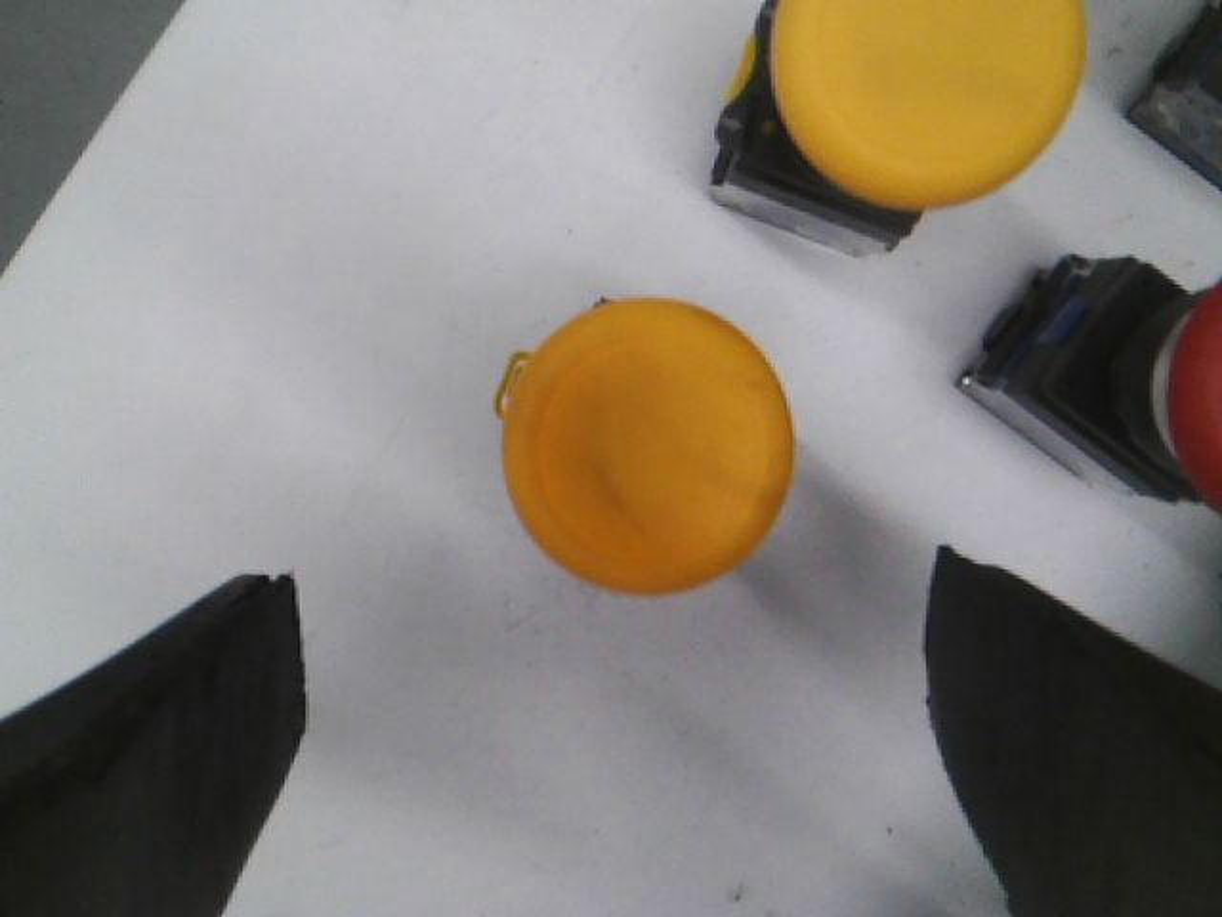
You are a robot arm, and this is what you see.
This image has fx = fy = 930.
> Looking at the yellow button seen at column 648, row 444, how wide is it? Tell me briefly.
Looks like 1.5 inches.
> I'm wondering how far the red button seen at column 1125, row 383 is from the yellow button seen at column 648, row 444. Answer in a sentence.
That's roughly 3.0 inches.
